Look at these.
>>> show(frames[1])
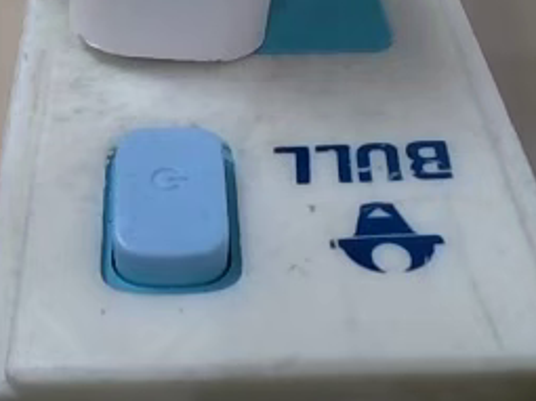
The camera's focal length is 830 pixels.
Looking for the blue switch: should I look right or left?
left
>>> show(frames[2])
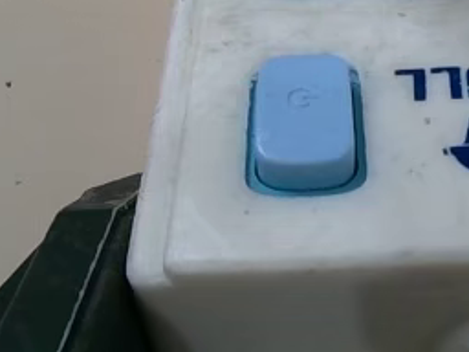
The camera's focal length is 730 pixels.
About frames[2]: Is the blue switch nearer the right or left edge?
right
